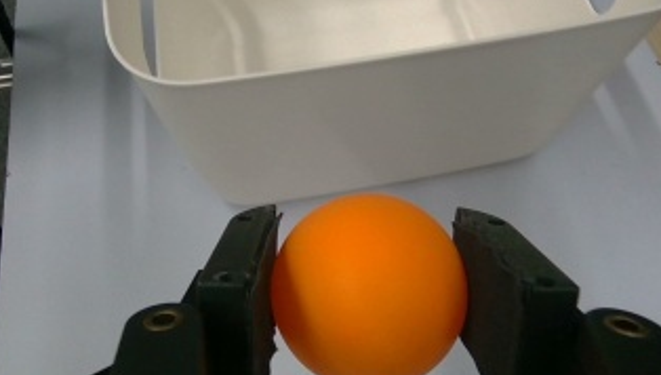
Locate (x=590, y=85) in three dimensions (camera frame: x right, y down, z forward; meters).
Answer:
(0.135, -0.053, 0.243)

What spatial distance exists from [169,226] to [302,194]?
0.094m

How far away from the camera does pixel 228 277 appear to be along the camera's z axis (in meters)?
0.072

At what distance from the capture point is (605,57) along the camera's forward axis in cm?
22.2

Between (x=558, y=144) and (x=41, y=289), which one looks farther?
(x=558, y=144)

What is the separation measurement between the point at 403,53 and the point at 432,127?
0.069m

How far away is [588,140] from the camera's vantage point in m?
0.345

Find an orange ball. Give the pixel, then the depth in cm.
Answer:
(365, 289), 7.2 cm

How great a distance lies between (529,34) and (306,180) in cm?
14.3

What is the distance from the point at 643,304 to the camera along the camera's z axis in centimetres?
29.5

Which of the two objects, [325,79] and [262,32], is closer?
[325,79]

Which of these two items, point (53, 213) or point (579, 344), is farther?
point (53, 213)

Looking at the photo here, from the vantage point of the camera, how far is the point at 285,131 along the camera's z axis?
0.223 metres

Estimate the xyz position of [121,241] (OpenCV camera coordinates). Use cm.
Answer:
(-14.1, 3.6, 30.4)

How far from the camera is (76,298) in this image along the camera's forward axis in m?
0.287

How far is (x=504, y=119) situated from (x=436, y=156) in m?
0.046

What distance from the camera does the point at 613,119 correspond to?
0.354 meters

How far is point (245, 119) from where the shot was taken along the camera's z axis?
0.679ft
